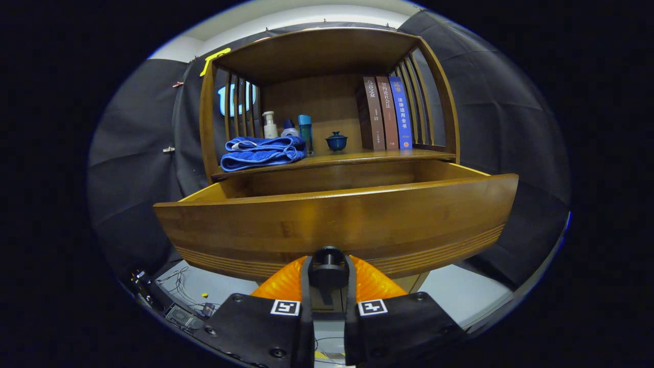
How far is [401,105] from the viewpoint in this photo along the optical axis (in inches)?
14.99

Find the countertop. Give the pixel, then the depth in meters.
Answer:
(357, 157), 0.292 meters

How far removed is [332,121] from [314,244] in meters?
0.556

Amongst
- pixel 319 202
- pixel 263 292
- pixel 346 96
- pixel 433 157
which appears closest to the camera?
pixel 263 292

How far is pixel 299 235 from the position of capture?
147 mm

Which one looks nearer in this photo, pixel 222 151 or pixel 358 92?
pixel 358 92

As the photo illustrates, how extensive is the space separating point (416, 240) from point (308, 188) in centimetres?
28.8

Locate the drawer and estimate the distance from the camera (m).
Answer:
[337,220], 0.142 m

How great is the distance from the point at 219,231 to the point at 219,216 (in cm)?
2.2

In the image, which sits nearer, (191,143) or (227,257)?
(227,257)

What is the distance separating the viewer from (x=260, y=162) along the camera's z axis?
0.308 meters

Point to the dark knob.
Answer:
[328,260]

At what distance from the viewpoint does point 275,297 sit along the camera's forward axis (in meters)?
0.078

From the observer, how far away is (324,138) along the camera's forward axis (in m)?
0.603

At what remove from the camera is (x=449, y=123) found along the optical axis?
247 mm

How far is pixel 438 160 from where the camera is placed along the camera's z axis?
0.282 meters

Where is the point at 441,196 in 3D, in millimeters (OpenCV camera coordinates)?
(105, 6, 133)

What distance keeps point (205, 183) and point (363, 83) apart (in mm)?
1230

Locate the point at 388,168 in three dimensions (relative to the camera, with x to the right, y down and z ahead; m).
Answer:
(0.134, -0.059, 0.373)

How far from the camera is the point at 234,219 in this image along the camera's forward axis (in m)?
0.144
